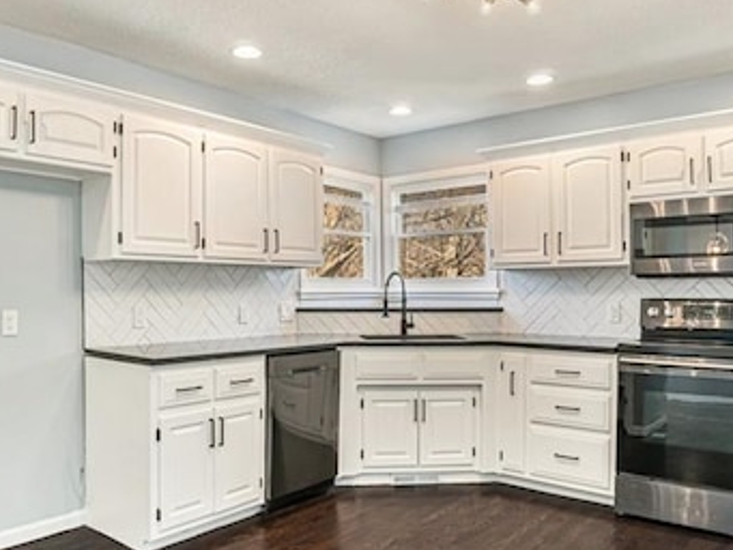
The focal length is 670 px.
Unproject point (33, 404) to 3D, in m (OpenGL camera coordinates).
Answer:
(-1.72, -0.67, -3.31)

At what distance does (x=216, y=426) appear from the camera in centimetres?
345

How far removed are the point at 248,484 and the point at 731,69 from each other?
371 cm

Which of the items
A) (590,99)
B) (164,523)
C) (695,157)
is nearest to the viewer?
(164,523)

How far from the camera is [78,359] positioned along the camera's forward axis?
11.5ft

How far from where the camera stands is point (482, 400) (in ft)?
14.3

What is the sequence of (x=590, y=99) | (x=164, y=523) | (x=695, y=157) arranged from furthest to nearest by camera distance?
1. (x=590, y=99)
2. (x=695, y=157)
3. (x=164, y=523)

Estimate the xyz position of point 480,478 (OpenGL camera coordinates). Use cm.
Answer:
(73, -133, -436)

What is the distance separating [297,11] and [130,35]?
91 centimetres

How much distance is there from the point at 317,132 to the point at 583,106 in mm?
1898

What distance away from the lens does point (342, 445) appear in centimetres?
426

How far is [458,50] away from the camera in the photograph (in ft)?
12.3

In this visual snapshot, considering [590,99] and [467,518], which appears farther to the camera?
[590,99]

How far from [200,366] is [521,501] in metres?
2.10

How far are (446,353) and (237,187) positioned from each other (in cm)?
168

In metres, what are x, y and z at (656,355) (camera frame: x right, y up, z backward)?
(1.58, -0.45, -3.78)

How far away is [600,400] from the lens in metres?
3.98

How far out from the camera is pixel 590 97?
471 cm

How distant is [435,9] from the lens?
126 inches

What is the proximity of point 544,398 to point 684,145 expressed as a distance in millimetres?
1674

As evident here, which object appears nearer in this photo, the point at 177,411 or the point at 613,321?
the point at 177,411

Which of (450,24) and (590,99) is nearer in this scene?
(450,24)

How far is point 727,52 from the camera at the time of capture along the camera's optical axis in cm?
389
